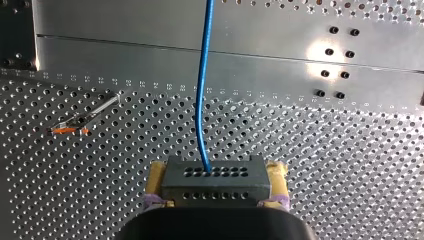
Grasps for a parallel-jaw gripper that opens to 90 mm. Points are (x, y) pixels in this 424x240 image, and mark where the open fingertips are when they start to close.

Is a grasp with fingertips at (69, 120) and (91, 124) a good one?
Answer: No

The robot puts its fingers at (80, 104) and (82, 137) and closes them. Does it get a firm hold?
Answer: Yes

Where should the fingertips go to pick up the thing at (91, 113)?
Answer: [[79, 108], [80, 133]]

